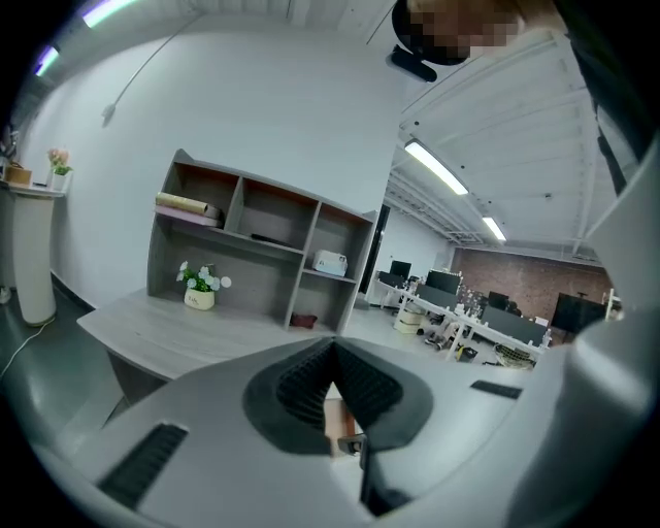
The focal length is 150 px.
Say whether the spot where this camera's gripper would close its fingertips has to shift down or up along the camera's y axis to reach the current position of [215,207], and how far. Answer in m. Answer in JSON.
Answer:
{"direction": "up", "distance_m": 0.263}

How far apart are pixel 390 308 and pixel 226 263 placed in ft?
13.884

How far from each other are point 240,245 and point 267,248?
115 millimetres

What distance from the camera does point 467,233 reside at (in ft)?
11.998

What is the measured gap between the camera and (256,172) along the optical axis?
565mm

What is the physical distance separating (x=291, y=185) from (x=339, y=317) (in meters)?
0.642

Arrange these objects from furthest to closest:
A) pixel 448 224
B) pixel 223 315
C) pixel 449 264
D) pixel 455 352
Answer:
1. pixel 449 264
2. pixel 448 224
3. pixel 455 352
4. pixel 223 315

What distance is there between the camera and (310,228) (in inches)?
22.49

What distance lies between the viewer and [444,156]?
1.721 metres

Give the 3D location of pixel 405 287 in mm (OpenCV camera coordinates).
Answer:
(1536, 488, 2992)

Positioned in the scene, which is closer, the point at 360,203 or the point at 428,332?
the point at 360,203

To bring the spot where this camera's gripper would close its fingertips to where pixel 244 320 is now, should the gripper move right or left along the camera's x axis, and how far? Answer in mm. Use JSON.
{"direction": "left", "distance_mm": 358}

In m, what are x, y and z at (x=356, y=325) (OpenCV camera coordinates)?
(0.441, 1.085, 2.589)

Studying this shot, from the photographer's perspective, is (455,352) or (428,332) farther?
(428,332)

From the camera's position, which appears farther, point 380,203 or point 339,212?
point 380,203

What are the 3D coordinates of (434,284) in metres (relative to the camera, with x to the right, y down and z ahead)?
(1.776, 0.354, 2.364)

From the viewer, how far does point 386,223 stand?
3.784 m

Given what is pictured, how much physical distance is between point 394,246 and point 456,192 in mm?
2227

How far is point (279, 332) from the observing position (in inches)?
22.26

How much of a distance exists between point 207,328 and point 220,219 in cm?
42.2

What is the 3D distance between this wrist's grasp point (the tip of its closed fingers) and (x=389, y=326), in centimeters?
323.3

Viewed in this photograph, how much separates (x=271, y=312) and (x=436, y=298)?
250.2 centimetres

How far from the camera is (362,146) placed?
0.693 m

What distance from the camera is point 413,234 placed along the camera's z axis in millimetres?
4058

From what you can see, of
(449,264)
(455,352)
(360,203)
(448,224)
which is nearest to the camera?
(360,203)

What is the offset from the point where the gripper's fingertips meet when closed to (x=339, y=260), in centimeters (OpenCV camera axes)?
(2.9, -6.7, 55.3)

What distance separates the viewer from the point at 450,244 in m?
4.600
